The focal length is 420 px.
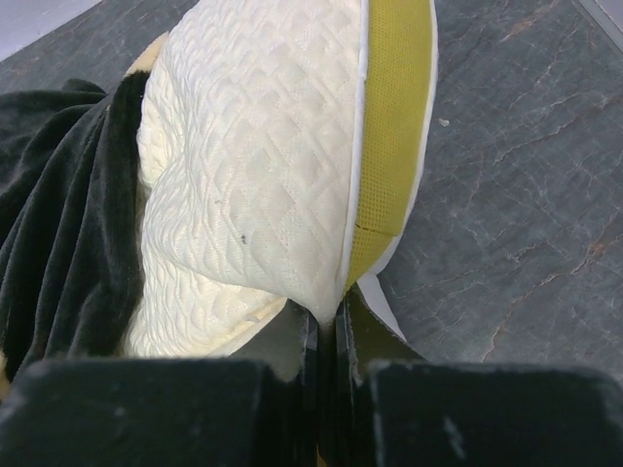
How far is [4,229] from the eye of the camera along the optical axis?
1.052ft

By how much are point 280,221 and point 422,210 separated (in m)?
0.247

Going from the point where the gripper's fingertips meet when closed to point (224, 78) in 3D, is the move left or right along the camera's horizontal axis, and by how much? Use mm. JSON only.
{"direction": "left", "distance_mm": 38}

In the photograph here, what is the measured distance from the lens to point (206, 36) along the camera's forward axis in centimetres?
17.5

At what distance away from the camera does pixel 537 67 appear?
0.351m

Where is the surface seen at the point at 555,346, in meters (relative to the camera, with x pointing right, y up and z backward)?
(0.176, -0.082, -0.292)

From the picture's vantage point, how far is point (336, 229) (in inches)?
4.68

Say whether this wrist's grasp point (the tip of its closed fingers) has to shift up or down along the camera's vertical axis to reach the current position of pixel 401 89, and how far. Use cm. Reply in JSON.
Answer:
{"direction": "up", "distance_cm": 6.3}

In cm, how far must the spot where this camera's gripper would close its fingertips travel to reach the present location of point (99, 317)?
18.7

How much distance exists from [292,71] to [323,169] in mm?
38

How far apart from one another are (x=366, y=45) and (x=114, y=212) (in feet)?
0.681

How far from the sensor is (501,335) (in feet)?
0.999

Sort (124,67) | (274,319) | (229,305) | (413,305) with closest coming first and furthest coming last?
1. (274,319)
2. (229,305)
3. (413,305)
4. (124,67)

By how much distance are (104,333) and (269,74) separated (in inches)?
8.07

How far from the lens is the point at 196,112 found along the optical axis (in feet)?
0.529

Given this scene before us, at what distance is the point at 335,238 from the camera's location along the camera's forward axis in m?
0.118

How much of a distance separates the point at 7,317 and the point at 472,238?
13.22 inches

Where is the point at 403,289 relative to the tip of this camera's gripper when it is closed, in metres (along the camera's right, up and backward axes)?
(0.068, -0.028, -0.186)

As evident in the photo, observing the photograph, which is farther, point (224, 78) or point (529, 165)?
point (529, 165)

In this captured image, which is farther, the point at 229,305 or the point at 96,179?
the point at 96,179

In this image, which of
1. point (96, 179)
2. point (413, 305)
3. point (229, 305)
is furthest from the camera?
point (413, 305)

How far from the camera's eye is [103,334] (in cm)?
26.7

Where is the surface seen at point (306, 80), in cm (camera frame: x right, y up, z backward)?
(-0.1, 4.9, -13.5)

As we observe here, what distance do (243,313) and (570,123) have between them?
32.1cm

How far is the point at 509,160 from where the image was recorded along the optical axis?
1.106 ft

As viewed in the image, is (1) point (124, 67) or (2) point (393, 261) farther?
(1) point (124, 67)

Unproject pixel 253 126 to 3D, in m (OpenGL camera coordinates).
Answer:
(-0.019, 0.035, -0.138)
